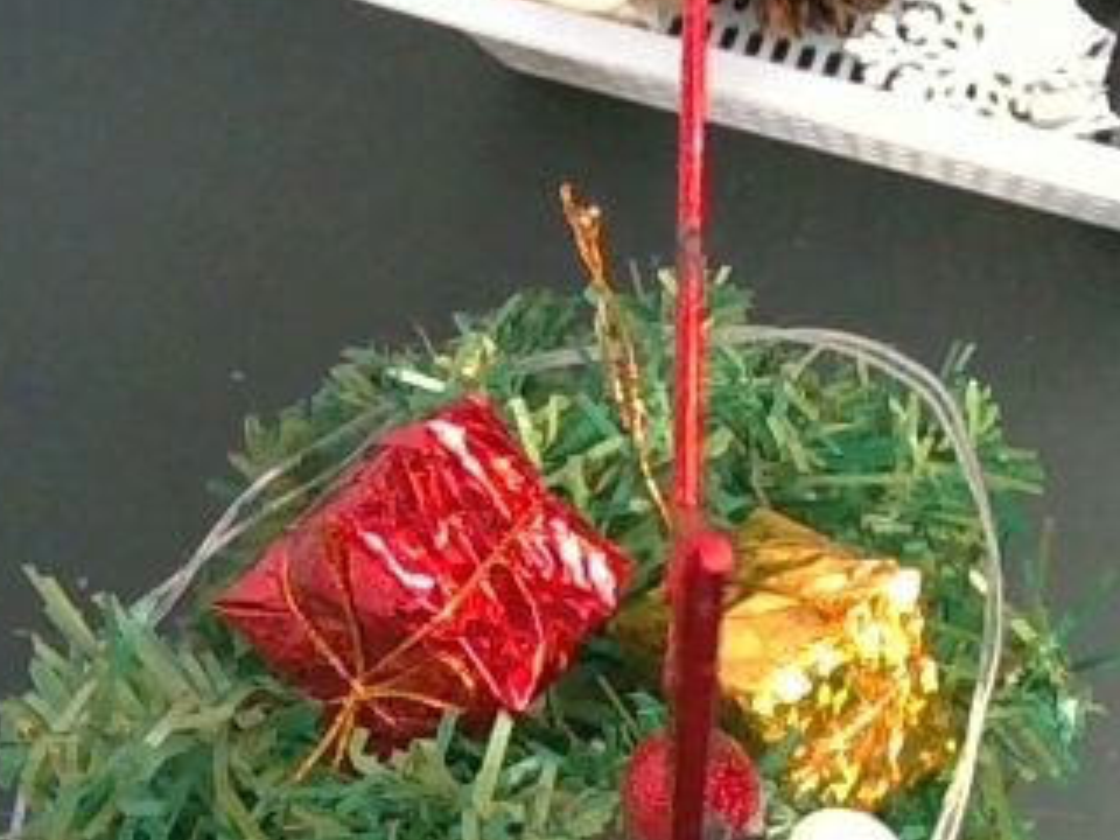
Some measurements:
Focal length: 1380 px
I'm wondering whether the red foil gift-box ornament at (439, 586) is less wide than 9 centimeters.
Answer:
yes
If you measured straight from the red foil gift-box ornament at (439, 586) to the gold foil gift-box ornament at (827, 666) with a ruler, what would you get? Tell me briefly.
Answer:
~5.1 centimeters
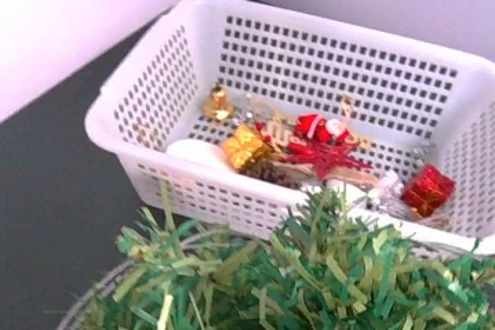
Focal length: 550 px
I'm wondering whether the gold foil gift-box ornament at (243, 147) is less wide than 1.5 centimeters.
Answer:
no
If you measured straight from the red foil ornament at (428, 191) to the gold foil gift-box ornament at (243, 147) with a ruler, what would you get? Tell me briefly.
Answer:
~17.6 centimeters
